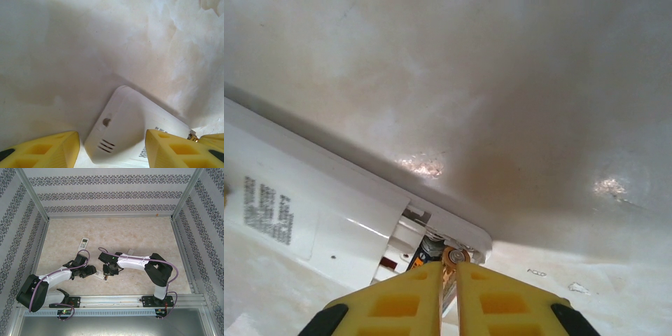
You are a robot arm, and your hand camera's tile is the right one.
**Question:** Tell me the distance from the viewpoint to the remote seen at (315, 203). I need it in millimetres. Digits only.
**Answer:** 96

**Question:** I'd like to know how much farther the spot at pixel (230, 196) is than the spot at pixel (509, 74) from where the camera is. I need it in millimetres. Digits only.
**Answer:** 26

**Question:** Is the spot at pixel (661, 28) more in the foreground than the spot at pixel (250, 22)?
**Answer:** Yes.

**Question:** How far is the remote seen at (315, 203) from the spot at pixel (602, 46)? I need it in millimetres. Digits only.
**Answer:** 100

